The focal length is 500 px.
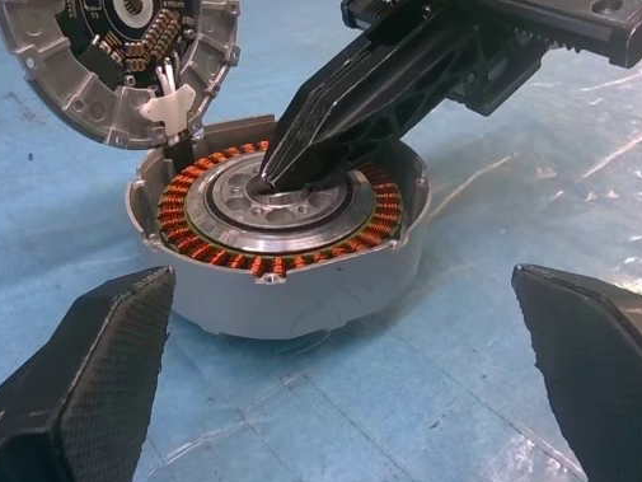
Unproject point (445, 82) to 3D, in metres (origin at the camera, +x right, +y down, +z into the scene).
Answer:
(0.038, -0.049, 0.155)

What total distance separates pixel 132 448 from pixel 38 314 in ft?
0.313

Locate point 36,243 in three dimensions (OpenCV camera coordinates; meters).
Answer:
(-0.107, 0.001, 0.181)

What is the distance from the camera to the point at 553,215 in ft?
0.722

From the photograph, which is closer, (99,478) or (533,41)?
(99,478)

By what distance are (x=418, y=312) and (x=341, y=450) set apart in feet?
0.187

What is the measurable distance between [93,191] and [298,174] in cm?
10.8

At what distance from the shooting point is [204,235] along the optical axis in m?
0.143

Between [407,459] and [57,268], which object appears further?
[57,268]

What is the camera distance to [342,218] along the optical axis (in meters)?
0.150

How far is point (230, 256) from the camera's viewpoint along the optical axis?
138mm

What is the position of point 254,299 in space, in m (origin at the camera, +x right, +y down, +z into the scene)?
(-0.017, 0.015, 0.127)

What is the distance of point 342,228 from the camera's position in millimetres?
146

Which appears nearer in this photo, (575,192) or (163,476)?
(163,476)

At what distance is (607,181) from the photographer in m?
0.247

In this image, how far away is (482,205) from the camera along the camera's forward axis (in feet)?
0.727

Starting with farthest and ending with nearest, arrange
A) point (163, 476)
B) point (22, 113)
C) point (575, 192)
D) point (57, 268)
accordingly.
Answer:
point (22, 113)
point (575, 192)
point (57, 268)
point (163, 476)

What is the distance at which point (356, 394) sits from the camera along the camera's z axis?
0.138 metres

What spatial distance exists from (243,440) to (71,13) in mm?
129

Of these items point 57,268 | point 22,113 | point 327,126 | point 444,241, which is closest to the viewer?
point 327,126

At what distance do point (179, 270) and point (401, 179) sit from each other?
82mm

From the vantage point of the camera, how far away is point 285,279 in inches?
4.91

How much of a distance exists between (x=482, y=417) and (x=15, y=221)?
18.3 cm
